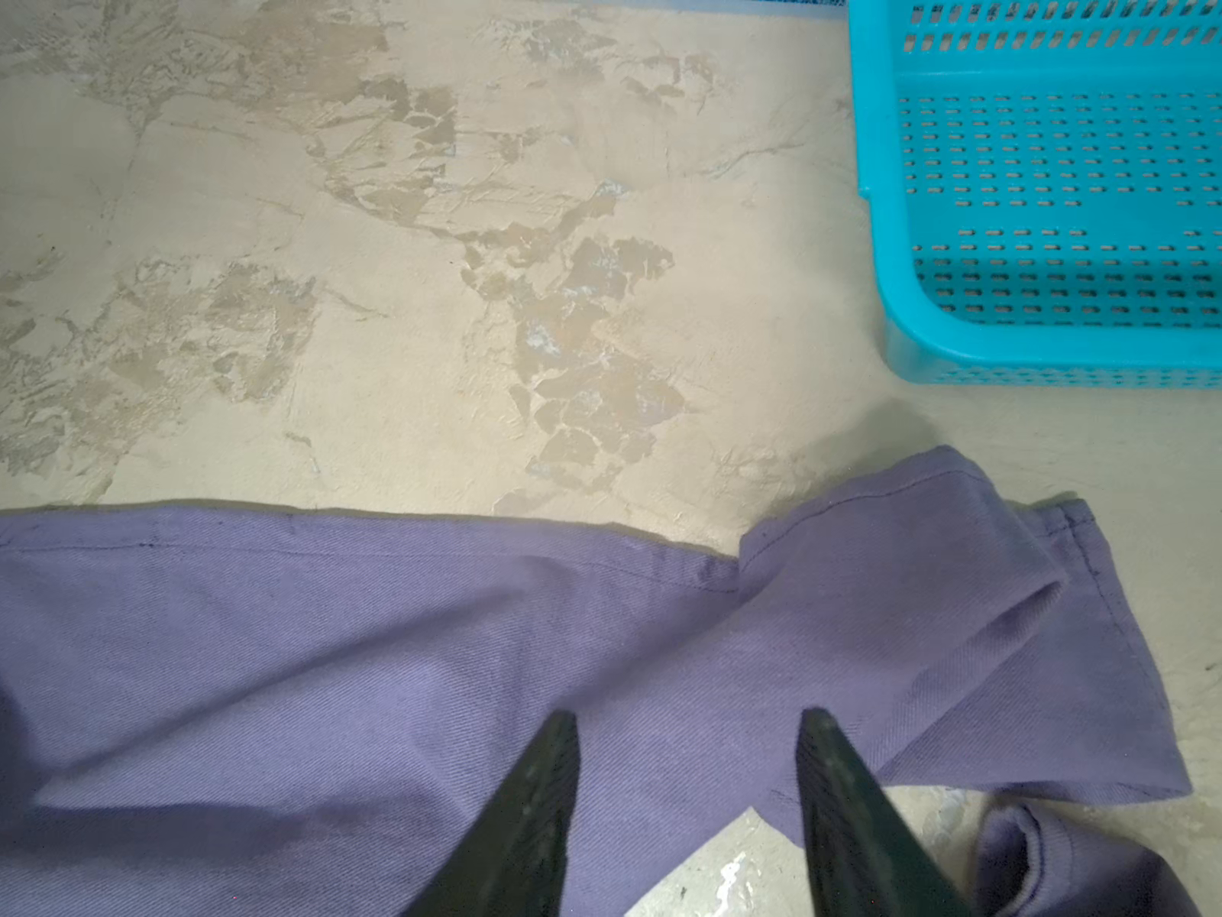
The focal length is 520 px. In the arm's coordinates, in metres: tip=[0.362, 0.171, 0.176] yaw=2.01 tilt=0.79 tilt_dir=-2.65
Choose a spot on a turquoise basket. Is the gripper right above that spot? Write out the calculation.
Turquoise basket: pixel (1074, 351)
Going straight down, the gripper lands at: (706, 692)
Offset right in the image ≈ 0.123 m
Offset up in the image ≈ 0.101 m
Image right, in the arm's axes = (cos(yaw), sin(yaw)) = (cos(2.01), sin(2.01)) = (-0.425, 0.905)
Image up, in the arm's axes = (-sin(yaw), cos(yaw)) = (-0.905, -0.425)
Move = offset right · image right + offset up · image up = 0.123 · (-0.425, 0.905) + 0.101 · (-0.905, -0.425) = (-0.144, 0.068) m
Goal = tip + move = (0.362, 0.171) + (-0.144, 0.068) = (0.218, 0.239) m
Distance to move = √((-0.144)² + 0.068²) = 0.159 m
Lined up (within 0.02 m)? 0.159 ≥ 0.02, so no
